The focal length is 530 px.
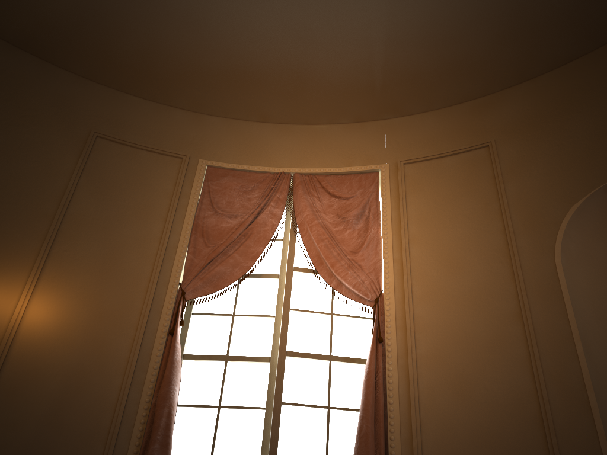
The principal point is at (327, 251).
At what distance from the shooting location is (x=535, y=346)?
2.80 m

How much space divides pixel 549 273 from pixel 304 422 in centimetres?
165

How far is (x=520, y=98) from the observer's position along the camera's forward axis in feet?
12.5

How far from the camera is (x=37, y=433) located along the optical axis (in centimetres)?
268

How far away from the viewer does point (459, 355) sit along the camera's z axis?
2.95 meters

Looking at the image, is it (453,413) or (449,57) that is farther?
(449,57)

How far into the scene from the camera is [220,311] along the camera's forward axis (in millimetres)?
3537

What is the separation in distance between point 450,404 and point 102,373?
6.31ft

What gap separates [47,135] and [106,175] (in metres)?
0.47

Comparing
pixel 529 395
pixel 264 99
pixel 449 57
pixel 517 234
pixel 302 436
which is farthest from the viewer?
pixel 264 99

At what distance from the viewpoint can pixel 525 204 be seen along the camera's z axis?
332 centimetres

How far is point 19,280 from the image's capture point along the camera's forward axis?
303 centimetres

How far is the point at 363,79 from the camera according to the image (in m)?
3.91

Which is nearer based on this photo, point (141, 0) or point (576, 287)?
point (576, 287)

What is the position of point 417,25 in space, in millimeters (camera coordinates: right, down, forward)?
(601, -1526, 3538)

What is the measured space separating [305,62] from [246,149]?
0.80 meters

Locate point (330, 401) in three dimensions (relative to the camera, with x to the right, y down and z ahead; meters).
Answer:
(0.02, 0.89, 3.13)

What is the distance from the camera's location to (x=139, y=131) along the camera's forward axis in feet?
12.9

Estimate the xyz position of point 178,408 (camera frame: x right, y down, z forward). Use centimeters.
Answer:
(-90, 94, 316)

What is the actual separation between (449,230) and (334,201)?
865 mm

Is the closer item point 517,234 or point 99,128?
point 517,234

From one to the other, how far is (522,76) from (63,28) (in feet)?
10.7

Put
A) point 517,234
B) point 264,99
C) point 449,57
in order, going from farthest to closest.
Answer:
point 264,99, point 449,57, point 517,234
